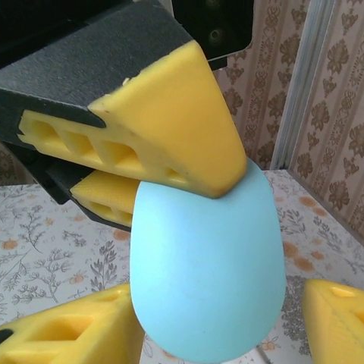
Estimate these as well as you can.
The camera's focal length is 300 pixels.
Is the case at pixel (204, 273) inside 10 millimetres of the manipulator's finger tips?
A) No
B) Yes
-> A) No
